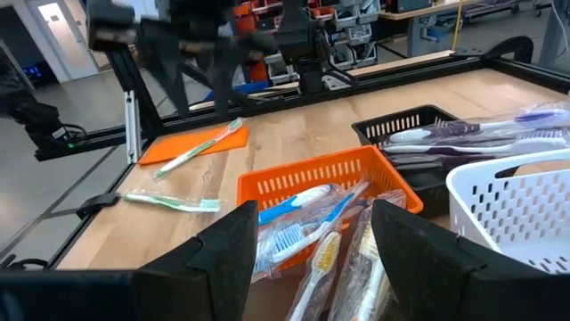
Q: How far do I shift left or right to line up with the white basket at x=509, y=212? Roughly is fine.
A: Right: 165 mm
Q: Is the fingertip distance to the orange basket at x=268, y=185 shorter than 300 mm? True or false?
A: True
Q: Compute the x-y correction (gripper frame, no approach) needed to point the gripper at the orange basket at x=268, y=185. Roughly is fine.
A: Left: 30 mm, down: 81 mm
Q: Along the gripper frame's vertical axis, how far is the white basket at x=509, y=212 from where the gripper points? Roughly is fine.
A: Down: 60 mm
